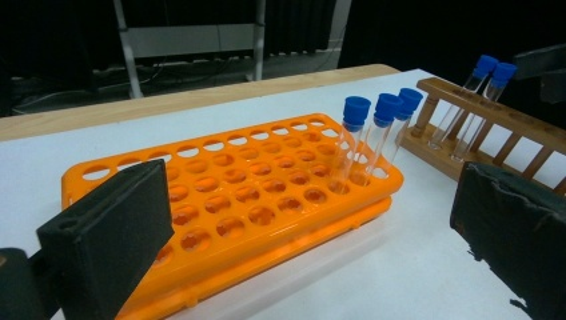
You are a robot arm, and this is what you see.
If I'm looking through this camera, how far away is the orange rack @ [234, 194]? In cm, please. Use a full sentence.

Relative to the camera, the orange rack @ [234, 194] sits at a depth of 20.7 cm.

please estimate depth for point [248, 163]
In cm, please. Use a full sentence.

From where the picture was taken, point [248, 163] is about 23.7 cm away.

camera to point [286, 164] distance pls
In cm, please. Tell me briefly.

The camera depth at point [286, 164] is 25.1 cm.

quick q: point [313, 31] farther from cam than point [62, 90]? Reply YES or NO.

YES

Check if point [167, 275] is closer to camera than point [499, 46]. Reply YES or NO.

YES

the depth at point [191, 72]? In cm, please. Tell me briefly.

Point [191, 72] appears at a camera distance of 198.9 cm.

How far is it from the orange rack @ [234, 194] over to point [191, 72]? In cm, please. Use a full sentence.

The segment joining the orange rack @ [234, 194] and point [191, 72] has a length of 197.9 cm.

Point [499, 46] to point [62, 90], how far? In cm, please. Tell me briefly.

The distance of point [499, 46] from point [62, 90] is about 204.8 cm.

